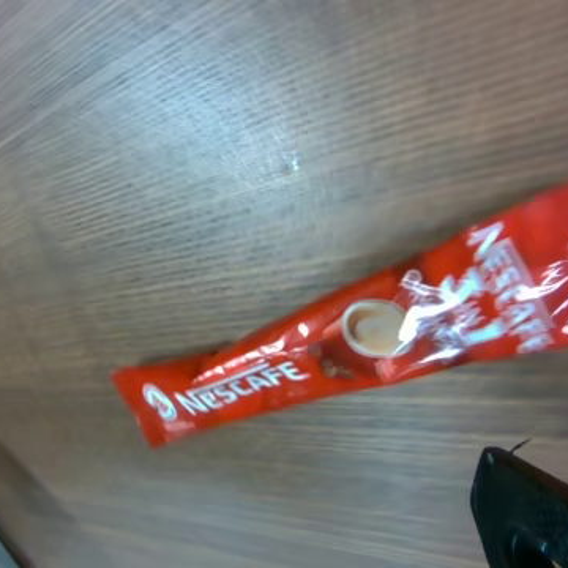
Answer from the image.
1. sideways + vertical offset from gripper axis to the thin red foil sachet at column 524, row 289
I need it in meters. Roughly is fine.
Aligning the claw with the thin red foil sachet at column 524, row 289 in the gripper's frame takes 0.07 meters to the right and 0.02 meters up.
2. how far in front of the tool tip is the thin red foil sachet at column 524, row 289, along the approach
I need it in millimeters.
That'd be 32 millimeters.
